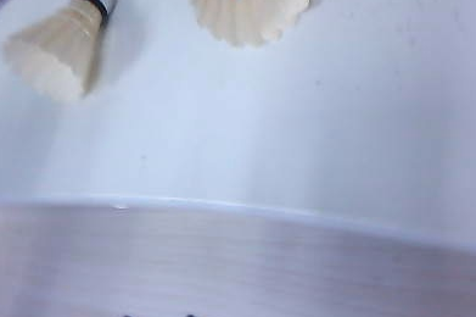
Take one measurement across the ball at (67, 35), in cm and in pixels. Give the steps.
Actual size ≈ 4.9 cm
Edges: (52, 13), (94, 75)
Apparent size = √((94 − 52)² + (75 − 13)²) = 75 px
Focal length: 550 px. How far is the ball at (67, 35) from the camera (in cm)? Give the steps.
Distance = focal length × actual size ÷ apparent size = 550 × 4.9 ÷ 75 = 35.9 cm
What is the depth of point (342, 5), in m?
0.272
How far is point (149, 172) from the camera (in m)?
0.306
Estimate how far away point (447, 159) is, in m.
0.211
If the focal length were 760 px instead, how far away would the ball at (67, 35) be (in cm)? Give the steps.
Distance = focal length × actual size ÷ apparent size = 760 × 4.9 ÷ 75 = 49.7 cm
